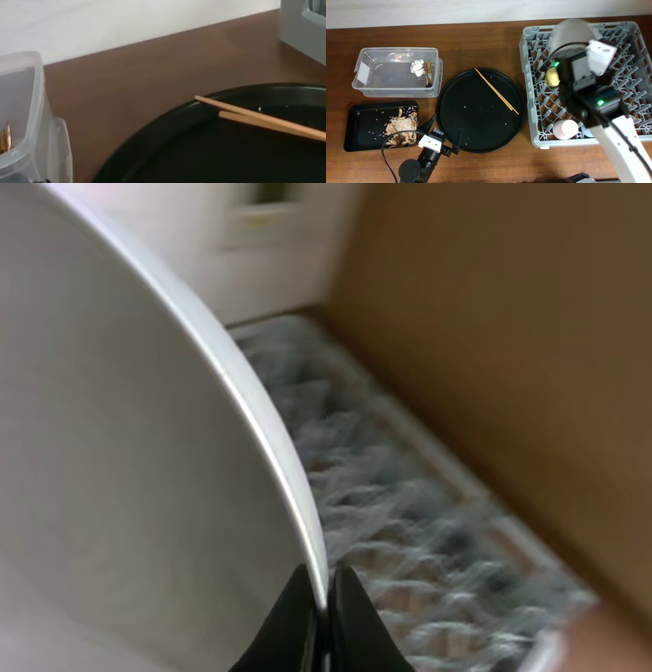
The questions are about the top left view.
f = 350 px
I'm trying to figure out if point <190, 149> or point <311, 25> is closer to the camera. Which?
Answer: Point <190, 149>.
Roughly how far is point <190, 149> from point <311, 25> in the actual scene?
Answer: 10.7 inches.
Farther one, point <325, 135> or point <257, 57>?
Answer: Point <257, 57>.
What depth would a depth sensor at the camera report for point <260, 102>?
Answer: 16.3 inches.
